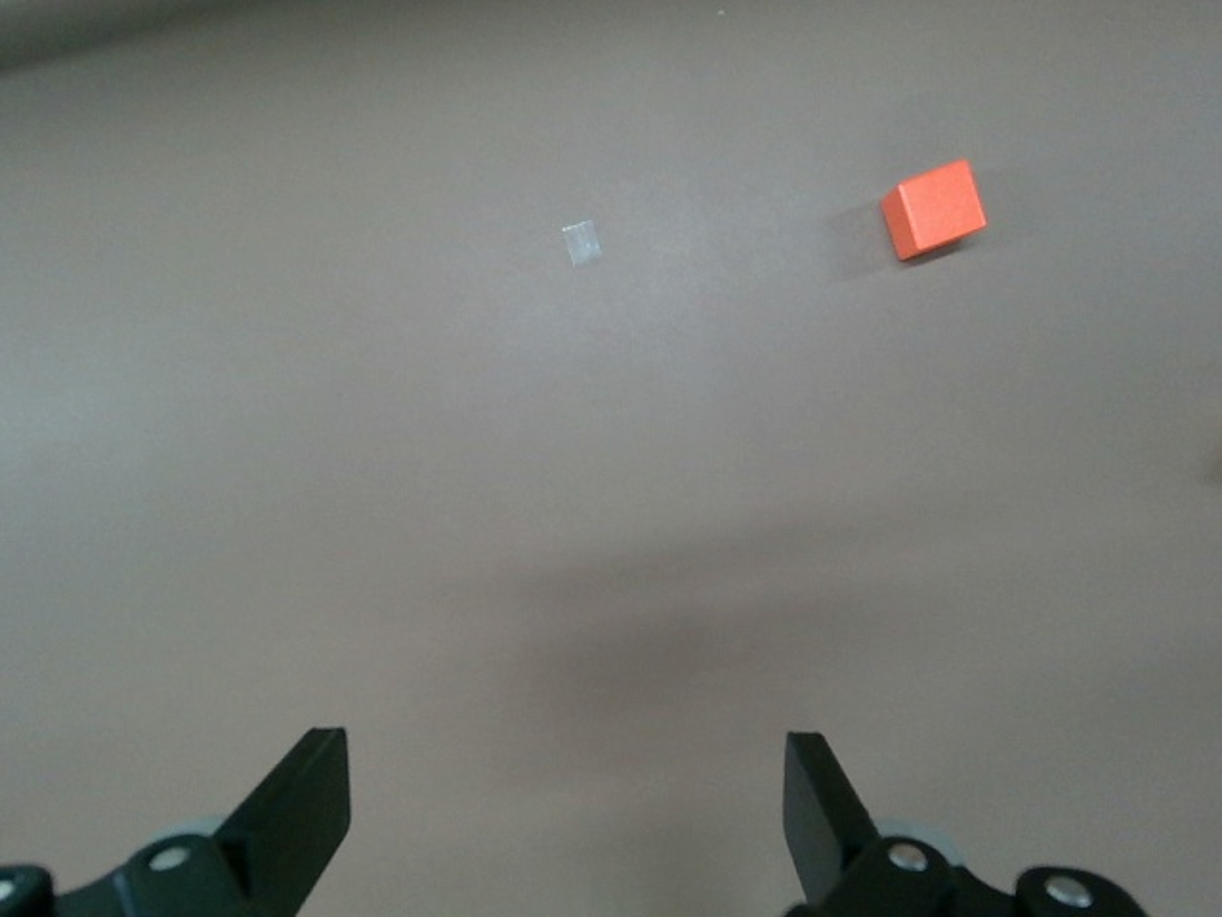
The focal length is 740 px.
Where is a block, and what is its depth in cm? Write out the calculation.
Pixel: (936, 209)
Edge pixels: (921, 174), (944, 243)
Span in pixels = sqrt((944 - 921)^2 + (243 - 174)^2) = 73 px
Actual span ≈ 5.0 cm
Depth = focal length * actual span / span in pixels = 740 * 5.0 / 73 = 50.7 cm
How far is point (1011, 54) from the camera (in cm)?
53.5
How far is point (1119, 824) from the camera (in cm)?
59.9
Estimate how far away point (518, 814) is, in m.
0.642
